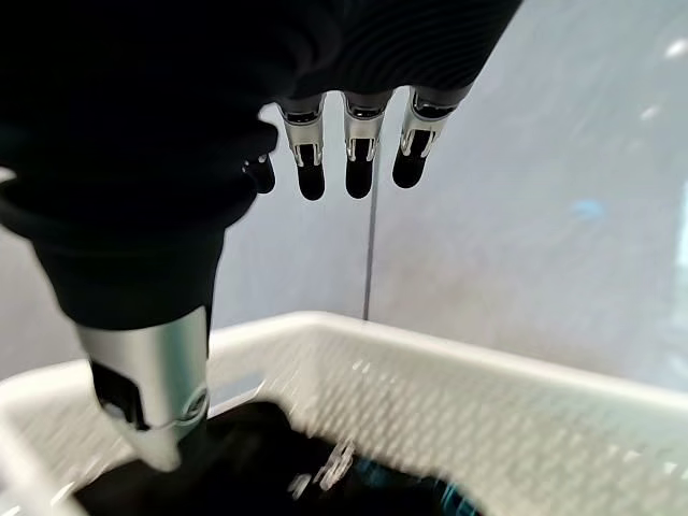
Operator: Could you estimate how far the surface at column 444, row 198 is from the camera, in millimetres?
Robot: 535 mm.
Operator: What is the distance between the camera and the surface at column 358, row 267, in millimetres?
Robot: 619 mm.
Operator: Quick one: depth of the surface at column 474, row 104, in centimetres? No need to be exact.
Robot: 51 cm.
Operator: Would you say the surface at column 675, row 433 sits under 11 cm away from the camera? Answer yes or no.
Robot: No.
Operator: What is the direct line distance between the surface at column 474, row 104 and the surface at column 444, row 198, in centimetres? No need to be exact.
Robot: 14 cm.
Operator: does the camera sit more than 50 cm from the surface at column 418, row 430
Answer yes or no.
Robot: No.
